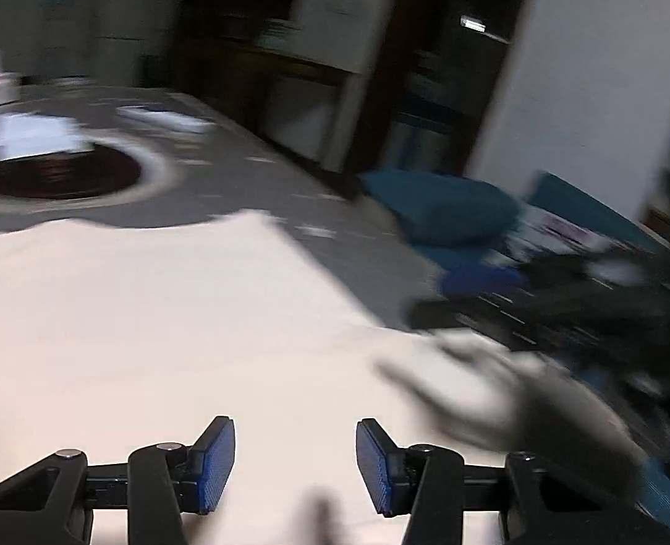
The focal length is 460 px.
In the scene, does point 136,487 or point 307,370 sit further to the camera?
point 307,370

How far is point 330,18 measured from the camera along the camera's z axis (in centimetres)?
262.7

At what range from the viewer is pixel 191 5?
13.183 feet

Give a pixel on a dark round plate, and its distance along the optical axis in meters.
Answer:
[52, 172], 0.438 meters

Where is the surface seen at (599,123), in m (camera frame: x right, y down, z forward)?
(1.074, -0.620, 1.566)

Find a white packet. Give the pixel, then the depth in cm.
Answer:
(37, 132), 52.1 cm

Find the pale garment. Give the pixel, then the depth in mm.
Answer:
(120,327), 244 mm

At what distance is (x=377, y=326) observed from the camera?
330 millimetres

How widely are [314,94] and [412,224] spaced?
1.86 metres

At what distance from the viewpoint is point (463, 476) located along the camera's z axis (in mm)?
89

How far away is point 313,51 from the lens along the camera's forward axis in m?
2.78

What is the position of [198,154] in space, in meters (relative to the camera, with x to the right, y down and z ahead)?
(-0.186, -0.166, 0.606)

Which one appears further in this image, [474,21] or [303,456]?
[474,21]

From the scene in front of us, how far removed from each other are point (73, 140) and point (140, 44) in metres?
4.24

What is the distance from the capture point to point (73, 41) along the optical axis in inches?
143.83

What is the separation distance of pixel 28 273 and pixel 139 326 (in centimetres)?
9.1

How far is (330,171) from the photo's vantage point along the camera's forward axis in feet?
9.21

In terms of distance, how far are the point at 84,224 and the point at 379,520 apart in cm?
29.6

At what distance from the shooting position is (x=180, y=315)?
27.3cm
